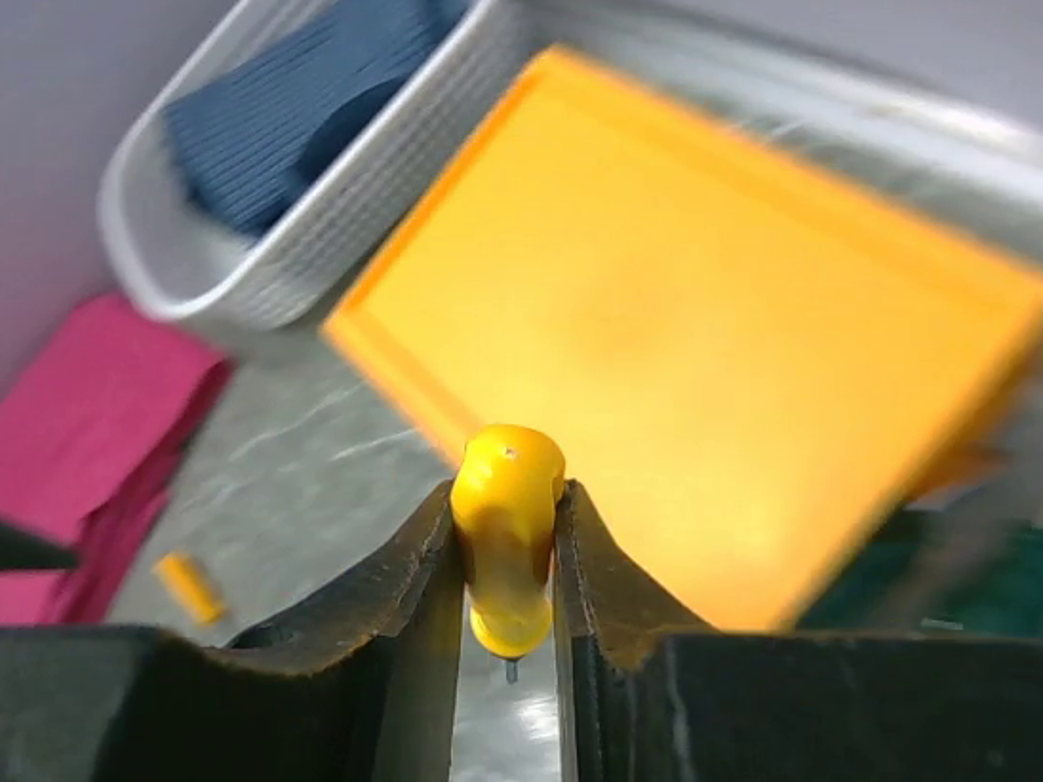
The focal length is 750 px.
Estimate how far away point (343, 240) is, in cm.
52.0
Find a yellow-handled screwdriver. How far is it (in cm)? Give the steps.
Location: (507, 493)
Endpoints: (462, 549), (551, 557)
Span in the image = √((551 − 462)² + (557 − 549)²) = 89 px
Physical span ≈ 1.3 cm
Distance from the camera = focal length × physical span / span in the image = 750 × 1.3 / 89 = 11.0 cm
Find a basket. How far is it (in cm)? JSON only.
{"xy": [185, 271], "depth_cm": 58.1}
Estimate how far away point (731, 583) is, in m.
0.23
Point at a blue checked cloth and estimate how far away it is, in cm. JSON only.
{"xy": [252, 137], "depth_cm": 57.0}
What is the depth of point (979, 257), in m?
0.22
